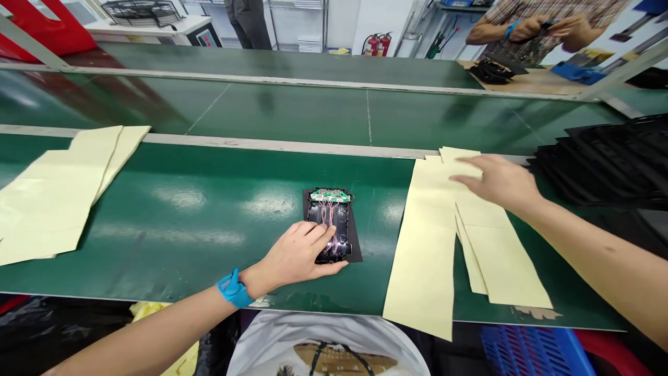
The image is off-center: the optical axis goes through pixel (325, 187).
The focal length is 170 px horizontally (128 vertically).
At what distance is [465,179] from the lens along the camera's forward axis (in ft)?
0.971

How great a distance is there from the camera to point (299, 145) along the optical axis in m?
0.451

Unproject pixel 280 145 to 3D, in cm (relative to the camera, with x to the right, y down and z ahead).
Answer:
(-11.8, -14.7, 43.9)

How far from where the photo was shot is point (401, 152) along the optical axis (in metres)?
0.439

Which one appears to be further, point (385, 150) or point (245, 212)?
point (385, 150)

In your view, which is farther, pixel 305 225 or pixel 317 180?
pixel 317 180

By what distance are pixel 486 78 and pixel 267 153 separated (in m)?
1.043

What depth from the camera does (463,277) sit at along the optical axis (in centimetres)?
27.9

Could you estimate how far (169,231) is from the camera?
30.6 cm

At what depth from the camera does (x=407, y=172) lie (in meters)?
0.403

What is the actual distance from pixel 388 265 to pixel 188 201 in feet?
1.345

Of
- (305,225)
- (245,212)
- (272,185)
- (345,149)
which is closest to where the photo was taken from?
(305,225)

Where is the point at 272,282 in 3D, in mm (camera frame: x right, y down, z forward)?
(-73, 174, 230)

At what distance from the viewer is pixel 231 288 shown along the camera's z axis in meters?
0.209

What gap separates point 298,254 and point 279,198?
0.158m

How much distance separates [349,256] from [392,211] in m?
0.145

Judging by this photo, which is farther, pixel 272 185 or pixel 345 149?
pixel 345 149

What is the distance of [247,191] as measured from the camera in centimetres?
35.6

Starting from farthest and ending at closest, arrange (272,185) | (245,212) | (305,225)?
1. (272,185)
2. (245,212)
3. (305,225)

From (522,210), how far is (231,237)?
457 mm

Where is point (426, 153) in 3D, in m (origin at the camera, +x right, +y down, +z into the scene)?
(0.271, -0.123, 0.442)

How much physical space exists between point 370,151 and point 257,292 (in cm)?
43.0

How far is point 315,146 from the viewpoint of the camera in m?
0.447
